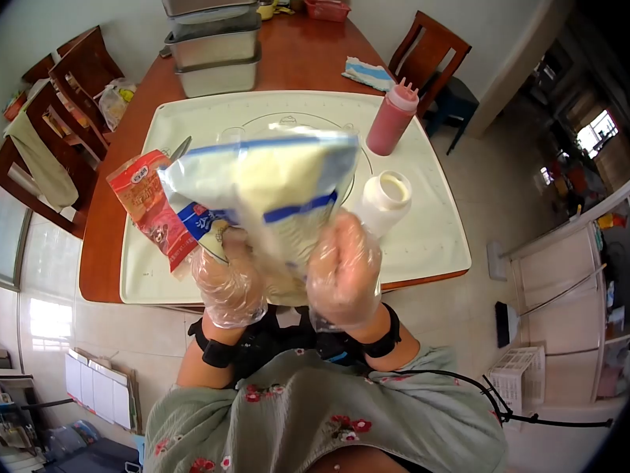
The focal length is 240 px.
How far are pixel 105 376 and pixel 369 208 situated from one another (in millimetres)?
1387

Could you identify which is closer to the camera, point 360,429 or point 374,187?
point 360,429

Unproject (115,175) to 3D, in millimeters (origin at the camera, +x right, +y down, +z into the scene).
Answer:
(-399, -126, 353)

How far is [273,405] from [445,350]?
241 millimetres

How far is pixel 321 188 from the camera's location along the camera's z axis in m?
0.15

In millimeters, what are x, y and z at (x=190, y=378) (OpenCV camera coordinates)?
(-164, 193, 255)

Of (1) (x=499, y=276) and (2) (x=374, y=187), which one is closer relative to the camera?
(2) (x=374, y=187)

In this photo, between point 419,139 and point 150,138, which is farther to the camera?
point 419,139

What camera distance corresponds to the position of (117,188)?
34.7 centimetres

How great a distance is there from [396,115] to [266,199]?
381 mm

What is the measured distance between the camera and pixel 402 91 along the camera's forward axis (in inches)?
14.58

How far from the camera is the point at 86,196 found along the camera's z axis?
0.66 m

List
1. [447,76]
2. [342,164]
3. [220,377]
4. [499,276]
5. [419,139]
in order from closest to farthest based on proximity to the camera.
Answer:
[342,164] → [220,377] → [419,139] → [447,76] → [499,276]

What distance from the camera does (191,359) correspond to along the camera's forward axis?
25.8cm

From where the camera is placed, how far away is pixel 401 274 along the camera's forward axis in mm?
420

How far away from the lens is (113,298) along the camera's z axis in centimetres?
31.2

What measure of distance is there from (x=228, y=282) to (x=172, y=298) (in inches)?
8.55

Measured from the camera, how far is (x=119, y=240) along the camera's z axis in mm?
347

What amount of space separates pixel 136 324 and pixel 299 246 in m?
1.24

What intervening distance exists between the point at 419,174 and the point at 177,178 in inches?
20.06

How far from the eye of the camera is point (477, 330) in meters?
1.25

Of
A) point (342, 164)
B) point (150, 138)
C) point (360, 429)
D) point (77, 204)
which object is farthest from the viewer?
point (77, 204)

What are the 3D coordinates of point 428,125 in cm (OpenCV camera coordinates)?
(87.1, -82.9, 154.4)
